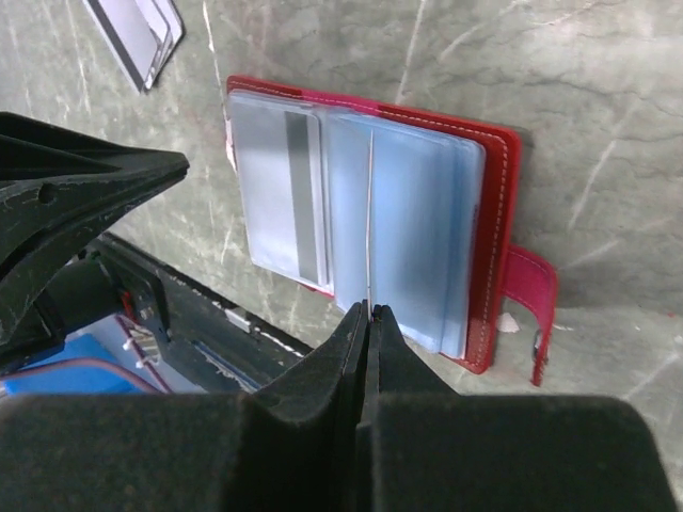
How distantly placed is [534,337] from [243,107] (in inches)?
6.49

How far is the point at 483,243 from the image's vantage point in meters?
0.17

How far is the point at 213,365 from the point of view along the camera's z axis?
404 mm

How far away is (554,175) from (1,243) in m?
0.18

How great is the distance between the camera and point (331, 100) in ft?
0.63

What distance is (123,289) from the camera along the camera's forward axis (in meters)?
0.47

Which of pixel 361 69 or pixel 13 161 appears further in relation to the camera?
pixel 13 161

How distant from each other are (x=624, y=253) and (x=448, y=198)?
2.36 inches

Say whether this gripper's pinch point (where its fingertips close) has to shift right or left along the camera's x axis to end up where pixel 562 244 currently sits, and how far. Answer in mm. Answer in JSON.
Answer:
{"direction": "right", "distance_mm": 64}

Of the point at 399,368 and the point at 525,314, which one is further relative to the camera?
the point at 525,314

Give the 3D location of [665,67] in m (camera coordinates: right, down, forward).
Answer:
(0.083, -0.048, 0.109)

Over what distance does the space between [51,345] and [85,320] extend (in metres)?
0.04

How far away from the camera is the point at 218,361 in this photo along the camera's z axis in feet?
1.32

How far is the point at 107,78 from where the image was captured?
344 mm

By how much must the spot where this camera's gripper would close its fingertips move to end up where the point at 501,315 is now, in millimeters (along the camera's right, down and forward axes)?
(53, 5, 28)

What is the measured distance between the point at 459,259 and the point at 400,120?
0.06 m

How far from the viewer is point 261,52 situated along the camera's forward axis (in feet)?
0.71

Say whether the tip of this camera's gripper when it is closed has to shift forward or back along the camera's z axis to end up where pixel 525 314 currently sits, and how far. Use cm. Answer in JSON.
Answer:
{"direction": "forward", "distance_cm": 2.0}

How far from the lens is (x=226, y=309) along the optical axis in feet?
1.18

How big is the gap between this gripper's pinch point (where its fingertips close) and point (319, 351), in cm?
4.9

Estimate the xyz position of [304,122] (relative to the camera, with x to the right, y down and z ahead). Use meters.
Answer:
(-0.015, -0.058, 0.202)

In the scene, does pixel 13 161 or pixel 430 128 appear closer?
pixel 430 128

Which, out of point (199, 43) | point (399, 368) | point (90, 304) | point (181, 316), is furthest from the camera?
point (90, 304)

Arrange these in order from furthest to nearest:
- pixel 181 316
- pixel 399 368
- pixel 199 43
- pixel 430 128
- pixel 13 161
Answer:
1. pixel 181 316
2. pixel 199 43
3. pixel 13 161
4. pixel 430 128
5. pixel 399 368

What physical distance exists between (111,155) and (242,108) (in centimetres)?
6.8

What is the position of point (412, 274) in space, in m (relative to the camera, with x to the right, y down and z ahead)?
(0.030, 0.008, 0.192)

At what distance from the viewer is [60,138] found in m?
0.23
